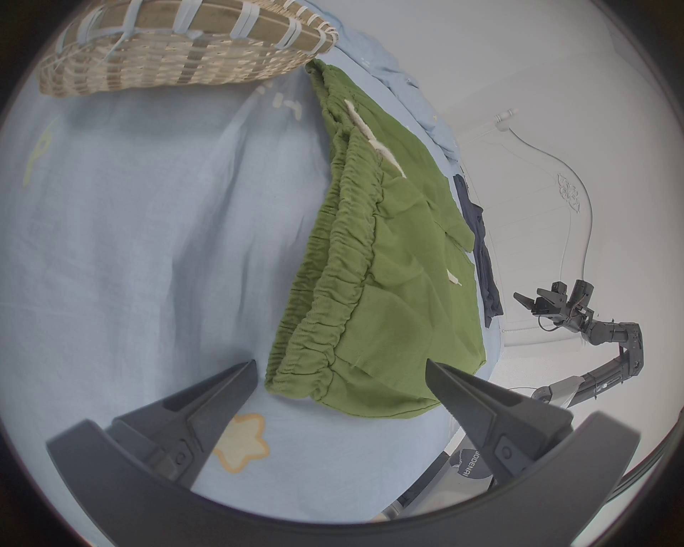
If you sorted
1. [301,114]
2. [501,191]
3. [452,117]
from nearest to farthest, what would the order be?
[301,114]
[501,191]
[452,117]

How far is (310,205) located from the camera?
12.6cm

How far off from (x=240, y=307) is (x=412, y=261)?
110 millimetres

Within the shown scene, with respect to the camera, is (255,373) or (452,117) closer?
(255,373)

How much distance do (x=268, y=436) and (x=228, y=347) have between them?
52mm

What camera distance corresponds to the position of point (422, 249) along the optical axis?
5.41 inches

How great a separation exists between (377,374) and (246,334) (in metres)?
0.076

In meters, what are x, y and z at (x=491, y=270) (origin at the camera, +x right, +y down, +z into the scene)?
(0.518, -0.011, 0.532)

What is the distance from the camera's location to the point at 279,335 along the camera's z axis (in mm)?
87

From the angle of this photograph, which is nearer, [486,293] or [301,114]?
[301,114]

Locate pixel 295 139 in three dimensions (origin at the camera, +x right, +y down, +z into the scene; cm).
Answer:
(-3.8, -11.0, 12.8)

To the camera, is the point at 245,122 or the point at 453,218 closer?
the point at 245,122

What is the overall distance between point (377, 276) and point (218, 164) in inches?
4.45

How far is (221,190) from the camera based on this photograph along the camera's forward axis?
0.280 feet

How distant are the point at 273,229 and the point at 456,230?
1.107 feet

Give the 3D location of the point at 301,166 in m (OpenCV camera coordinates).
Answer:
(-0.031, -0.082, 0.127)

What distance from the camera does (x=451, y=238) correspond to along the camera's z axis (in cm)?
32.7

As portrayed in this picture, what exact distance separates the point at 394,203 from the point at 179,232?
0.125 metres

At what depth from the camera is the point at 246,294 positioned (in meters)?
0.087

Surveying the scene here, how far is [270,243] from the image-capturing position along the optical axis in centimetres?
10.2

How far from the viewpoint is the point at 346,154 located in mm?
103

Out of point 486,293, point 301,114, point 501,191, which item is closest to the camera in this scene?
point 301,114

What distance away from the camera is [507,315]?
70.3 centimetres
